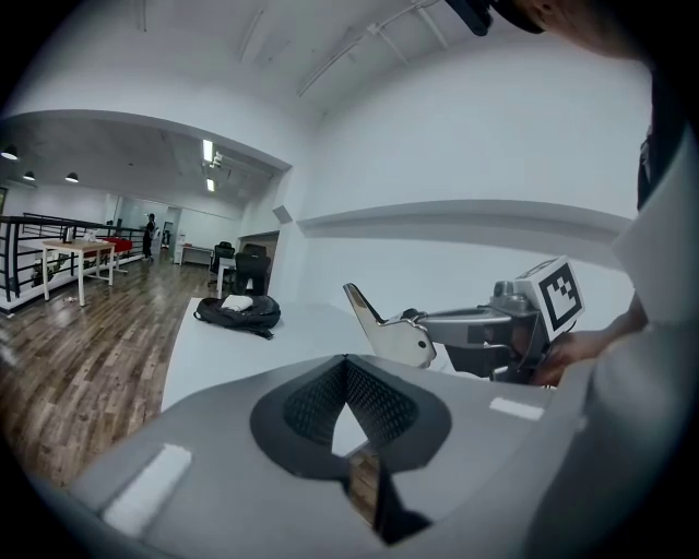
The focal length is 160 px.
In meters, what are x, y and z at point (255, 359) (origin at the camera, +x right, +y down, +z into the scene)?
(-0.297, 0.271, 0.456)

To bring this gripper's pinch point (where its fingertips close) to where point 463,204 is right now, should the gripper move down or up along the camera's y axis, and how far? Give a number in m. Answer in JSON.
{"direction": "up", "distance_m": 0.380}

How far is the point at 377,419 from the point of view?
0.072m

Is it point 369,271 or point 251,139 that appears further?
point 251,139

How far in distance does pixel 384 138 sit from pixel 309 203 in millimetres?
939

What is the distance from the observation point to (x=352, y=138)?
4.032 ft

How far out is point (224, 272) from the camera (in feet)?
8.508

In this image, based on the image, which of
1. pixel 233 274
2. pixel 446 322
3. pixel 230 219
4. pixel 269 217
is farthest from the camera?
pixel 230 219

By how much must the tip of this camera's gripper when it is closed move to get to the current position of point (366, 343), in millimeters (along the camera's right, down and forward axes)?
(83, 271, 643)

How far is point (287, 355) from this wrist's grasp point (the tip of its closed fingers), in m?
0.526

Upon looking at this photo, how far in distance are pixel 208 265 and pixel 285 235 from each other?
4.789 metres

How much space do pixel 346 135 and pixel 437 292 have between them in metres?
1.587

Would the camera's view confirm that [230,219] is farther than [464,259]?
Yes

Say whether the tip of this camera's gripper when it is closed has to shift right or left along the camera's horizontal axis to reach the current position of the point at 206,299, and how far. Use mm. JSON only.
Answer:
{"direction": "left", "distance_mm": 665}

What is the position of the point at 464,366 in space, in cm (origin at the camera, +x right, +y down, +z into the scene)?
(14.2, 11.0, 16.0)

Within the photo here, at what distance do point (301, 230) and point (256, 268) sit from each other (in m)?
0.963

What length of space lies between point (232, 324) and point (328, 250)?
1.063 metres

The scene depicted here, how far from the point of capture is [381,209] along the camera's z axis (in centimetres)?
95.7

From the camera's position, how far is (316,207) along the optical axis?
57.77 inches

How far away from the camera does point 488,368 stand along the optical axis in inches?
5.83

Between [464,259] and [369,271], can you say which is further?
[369,271]

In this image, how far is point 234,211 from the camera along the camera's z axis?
475.3cm

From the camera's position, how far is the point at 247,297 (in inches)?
26.05

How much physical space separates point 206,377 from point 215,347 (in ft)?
0.486

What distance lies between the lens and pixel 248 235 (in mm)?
4004

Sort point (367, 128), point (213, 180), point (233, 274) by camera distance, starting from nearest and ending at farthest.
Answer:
1. point (367, 128)
2. point (233, 274)
3. point (213, 180)

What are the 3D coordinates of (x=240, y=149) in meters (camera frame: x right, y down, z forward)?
(-1.158, -1.381, 1.340)
